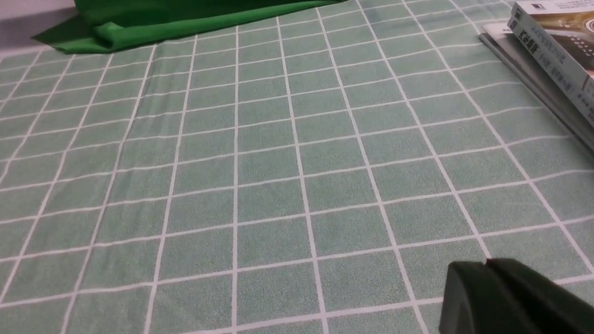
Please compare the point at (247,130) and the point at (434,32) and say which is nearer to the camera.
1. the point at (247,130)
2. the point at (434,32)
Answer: 1.
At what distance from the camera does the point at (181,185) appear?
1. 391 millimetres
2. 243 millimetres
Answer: 1.
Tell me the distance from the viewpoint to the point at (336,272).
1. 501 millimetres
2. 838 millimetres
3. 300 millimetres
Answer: 3.
